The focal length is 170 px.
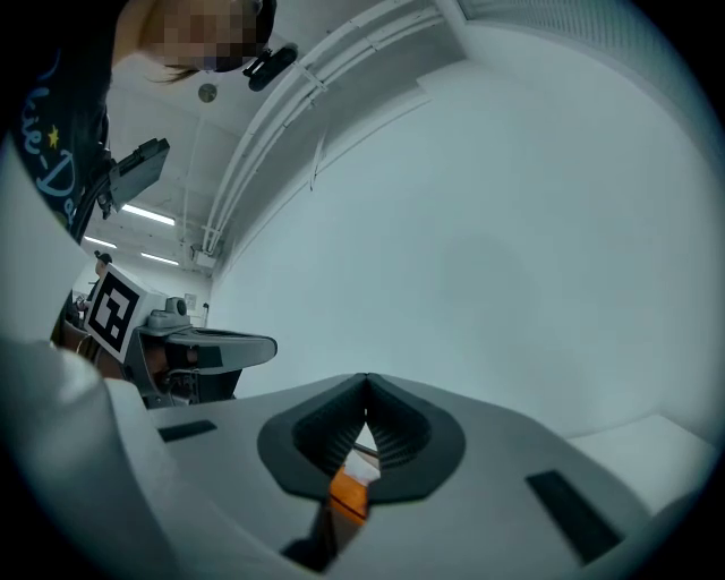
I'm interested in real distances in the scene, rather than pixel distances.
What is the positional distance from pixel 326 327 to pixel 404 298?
389mm

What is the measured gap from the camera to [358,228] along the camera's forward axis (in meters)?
0.765

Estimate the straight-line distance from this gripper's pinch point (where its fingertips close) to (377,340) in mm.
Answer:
481

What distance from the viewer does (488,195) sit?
427 mm

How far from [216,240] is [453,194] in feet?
15.183

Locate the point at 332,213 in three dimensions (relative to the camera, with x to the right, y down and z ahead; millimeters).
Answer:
(-195, -453, 942)

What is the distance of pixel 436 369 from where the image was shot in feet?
1.411

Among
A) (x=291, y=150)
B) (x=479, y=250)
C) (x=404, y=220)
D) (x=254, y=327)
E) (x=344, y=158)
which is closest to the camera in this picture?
(x=479, y=250)

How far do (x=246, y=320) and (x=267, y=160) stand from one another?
10.951 ft

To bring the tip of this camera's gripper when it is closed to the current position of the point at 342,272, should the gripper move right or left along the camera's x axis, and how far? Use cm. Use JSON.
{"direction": "left", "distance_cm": 9.7}

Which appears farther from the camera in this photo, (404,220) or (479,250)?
(404,220)

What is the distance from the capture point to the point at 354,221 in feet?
2.614

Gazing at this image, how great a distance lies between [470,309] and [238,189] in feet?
10.040

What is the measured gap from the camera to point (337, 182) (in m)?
1.019

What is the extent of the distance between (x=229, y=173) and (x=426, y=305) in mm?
2847

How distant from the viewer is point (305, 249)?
1.043 metres

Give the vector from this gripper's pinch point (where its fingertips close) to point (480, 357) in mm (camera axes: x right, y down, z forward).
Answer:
(297, 115, 262)

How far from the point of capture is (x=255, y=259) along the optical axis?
5.850 feet

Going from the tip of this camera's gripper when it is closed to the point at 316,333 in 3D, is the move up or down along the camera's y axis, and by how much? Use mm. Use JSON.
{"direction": "down", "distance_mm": 151}

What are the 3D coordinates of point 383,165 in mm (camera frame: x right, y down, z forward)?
(91, -648, 770)

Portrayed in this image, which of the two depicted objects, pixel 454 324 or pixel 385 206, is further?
pixel 385 206

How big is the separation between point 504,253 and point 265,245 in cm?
195.7

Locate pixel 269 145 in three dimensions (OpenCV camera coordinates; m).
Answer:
(-1.085, -1.632, 1.424)

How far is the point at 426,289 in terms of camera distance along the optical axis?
50.2 cm

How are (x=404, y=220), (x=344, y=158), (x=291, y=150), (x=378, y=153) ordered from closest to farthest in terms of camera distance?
(x=404, y=220) < (x=378, y=153) < (x=344, y=158) < (x=291, y=150)

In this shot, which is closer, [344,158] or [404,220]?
[404,220]

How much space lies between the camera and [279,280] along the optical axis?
1193 millimetres
